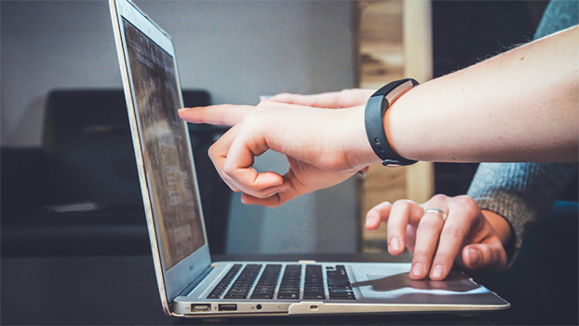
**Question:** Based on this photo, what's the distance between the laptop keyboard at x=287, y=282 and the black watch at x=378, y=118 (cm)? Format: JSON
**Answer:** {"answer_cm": 13.8}

